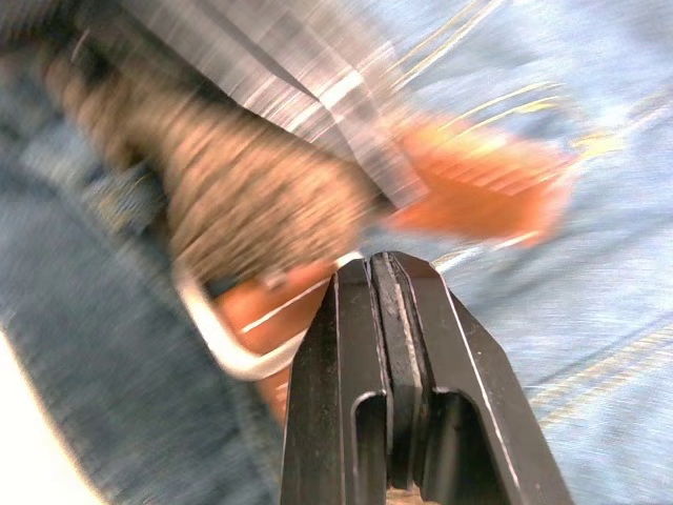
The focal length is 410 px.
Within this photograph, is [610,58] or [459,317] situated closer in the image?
[459,317]

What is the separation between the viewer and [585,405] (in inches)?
5.12

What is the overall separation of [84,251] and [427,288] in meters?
0.097

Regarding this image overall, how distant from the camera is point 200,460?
106 mm

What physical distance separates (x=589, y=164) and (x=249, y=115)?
0.458ft

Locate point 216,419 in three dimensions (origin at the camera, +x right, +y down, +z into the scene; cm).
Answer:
(-3.2, 4.5, 10.8)

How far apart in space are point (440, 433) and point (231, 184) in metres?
0.058

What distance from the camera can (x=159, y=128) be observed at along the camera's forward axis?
8.6 cm

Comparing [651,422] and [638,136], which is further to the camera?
[638,136]

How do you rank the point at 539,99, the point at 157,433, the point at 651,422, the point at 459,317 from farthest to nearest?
the point at 539,99 → the point at 651,422 → the point at 157,433 → the point at 459,317

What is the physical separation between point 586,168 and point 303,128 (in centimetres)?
13.0

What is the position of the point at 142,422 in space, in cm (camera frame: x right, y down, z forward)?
(-5.1, 4.5, 10.7)

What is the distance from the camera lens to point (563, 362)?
0.132m

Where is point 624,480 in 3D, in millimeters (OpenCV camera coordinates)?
(90, 72, 127)

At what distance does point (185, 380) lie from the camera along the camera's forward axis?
11.0cm

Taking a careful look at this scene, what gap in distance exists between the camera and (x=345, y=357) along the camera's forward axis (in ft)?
0.205

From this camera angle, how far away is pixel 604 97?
0.172 m

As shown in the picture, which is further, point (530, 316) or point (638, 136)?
point (638, 136)

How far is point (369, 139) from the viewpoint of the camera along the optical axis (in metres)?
0.080

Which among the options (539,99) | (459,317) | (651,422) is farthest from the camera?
(539,99)

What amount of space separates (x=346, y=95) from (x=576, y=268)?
111mm

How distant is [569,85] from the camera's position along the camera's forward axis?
17.0 centimetres
